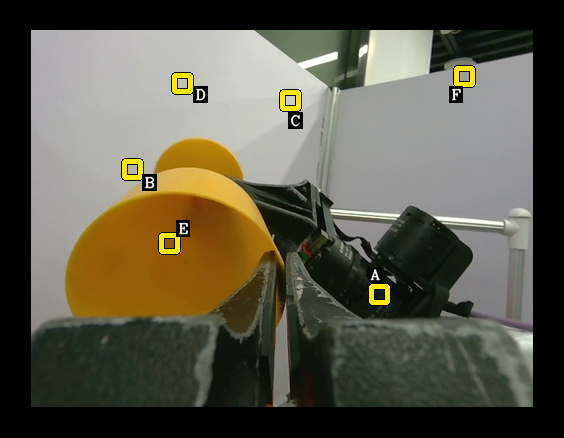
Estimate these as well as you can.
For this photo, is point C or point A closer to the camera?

point A

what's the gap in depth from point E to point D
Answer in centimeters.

around 42.9cm

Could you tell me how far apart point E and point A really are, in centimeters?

around 18.4cm

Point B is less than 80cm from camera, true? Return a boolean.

true

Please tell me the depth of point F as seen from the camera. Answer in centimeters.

around 73.3cm

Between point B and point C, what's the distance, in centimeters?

around 46.8cm

